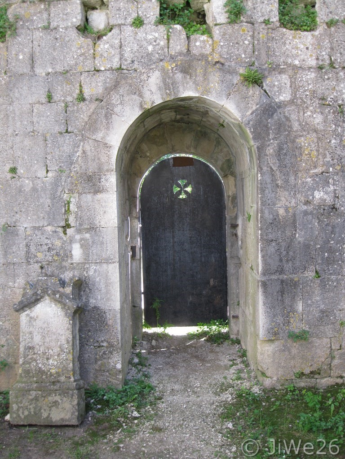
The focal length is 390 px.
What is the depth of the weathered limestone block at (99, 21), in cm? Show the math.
Endpoints: (97, 9), (97, 31)
Physical size: about 24.5 cm
Size in pixels = 31 - 9 = 22 px
Depth = focal length * physical size / size in pixels = 390 * 24.5 / 22 = 434.3 cm
